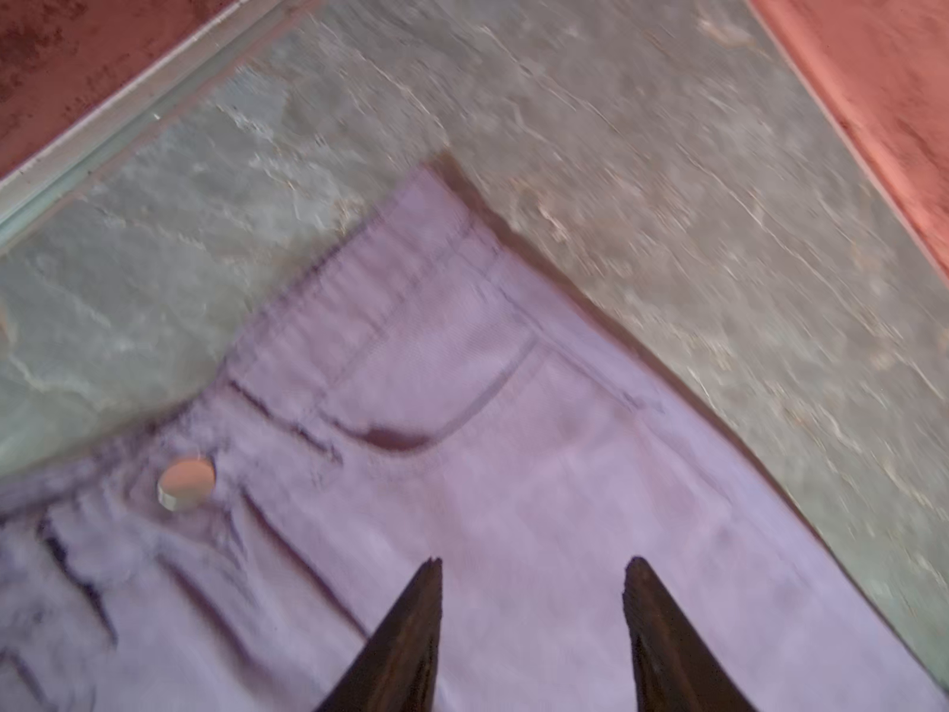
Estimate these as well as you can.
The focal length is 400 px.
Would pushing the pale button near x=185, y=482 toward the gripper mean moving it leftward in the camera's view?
no
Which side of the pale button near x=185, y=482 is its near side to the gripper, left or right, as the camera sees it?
right
